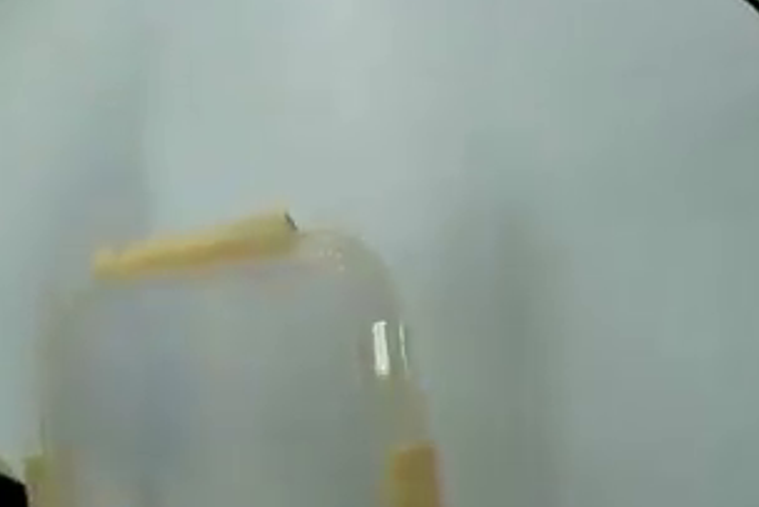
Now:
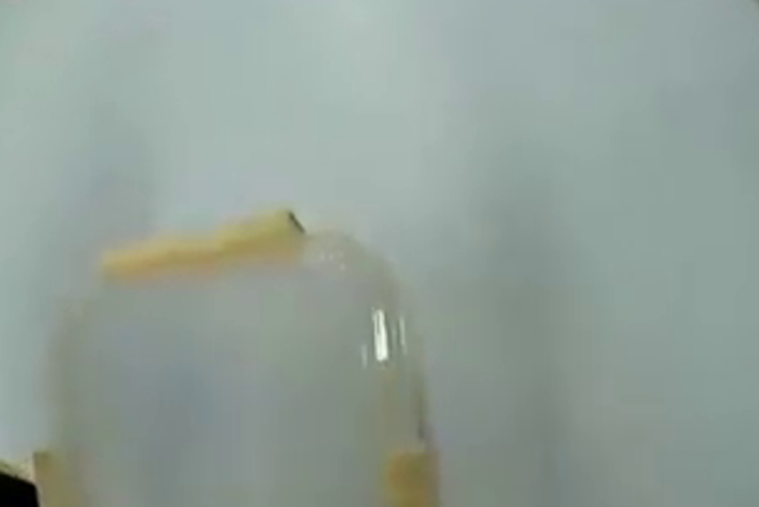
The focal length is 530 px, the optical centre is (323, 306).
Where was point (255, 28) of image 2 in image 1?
[273, 29]
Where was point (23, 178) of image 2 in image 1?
[30, 168]
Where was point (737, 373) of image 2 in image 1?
[741, 379]
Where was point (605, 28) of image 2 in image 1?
[616, 43]
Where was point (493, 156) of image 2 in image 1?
[507, 161]
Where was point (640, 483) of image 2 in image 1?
[647, 486]
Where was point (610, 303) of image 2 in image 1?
[620, 308]
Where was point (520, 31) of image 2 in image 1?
[535, 42]
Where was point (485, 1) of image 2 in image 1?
[501, 12]
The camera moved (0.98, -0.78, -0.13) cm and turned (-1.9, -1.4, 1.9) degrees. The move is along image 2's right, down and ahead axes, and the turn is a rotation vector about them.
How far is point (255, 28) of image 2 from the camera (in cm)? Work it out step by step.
Match in image 1: (273, 29)
Lens distortion: too large to triangulate
Depth by eye ≈ 23.6 cm
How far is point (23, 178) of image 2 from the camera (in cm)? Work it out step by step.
Match in image 1: (30, 168)
Lens distortion: too large to triangulate
Depth by eye ≈ 26.0 cm
